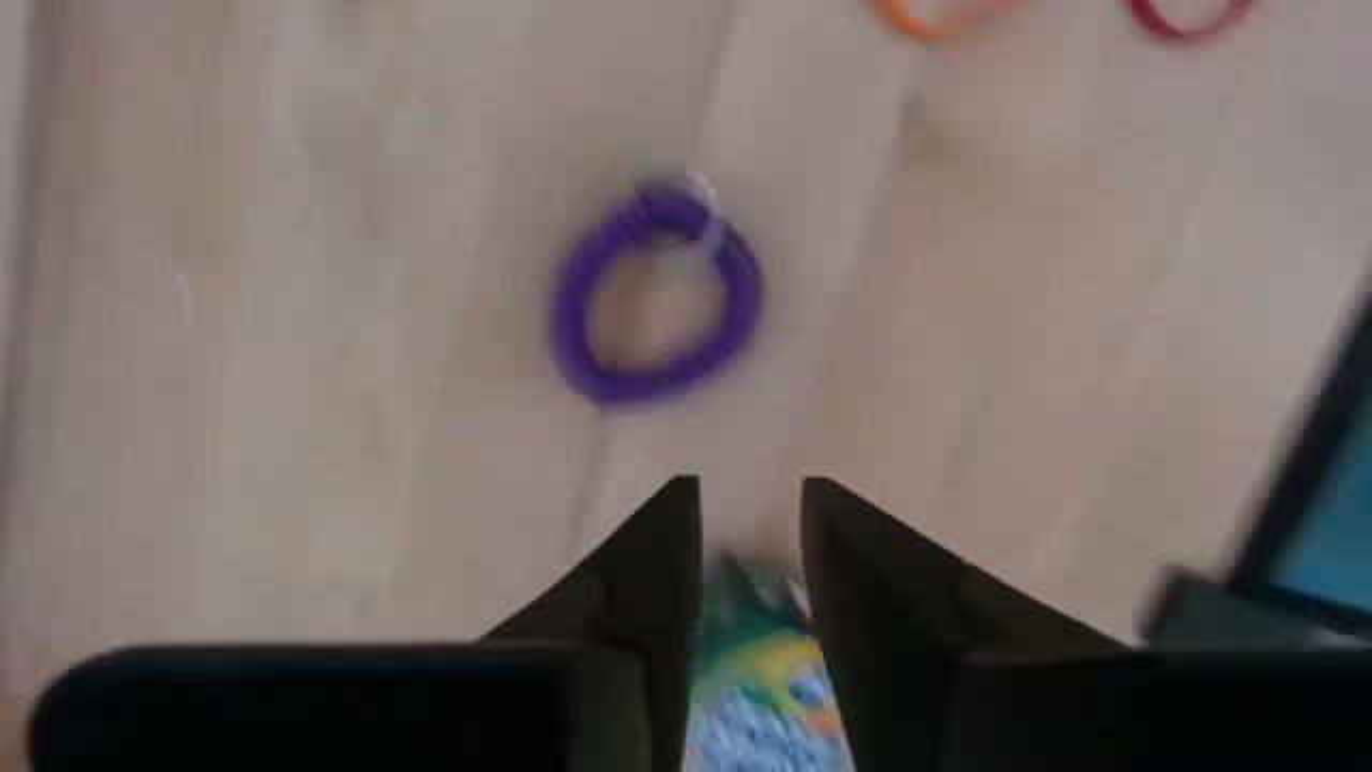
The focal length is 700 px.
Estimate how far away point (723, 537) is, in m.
0.189
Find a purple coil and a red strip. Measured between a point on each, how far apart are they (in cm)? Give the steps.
Purple coil: at (665, 211), depth ~ 16.3 cm
Red strip: at (1160, 31), depth ~ 16.8 cm
Gap in the image plane ~ 12.9 cm
Depth gap = 16.8 - 16.3 = 0.5 cm
Straight-line distance = sqrt(gap in the image plane**2 + depth gap**2) = sqrt(12.9**2 + 0.5**2) = 12.9 cm
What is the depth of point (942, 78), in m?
0.165
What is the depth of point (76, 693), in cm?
3.5
